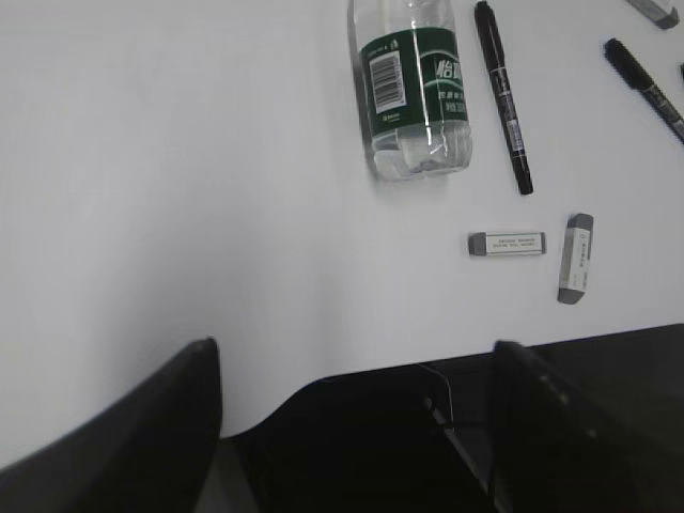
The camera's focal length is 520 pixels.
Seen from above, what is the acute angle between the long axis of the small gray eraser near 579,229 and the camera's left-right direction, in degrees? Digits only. 80
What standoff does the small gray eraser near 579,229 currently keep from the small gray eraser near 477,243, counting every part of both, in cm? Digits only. 6.9
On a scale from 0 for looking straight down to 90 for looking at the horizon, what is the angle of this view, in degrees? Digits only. 20
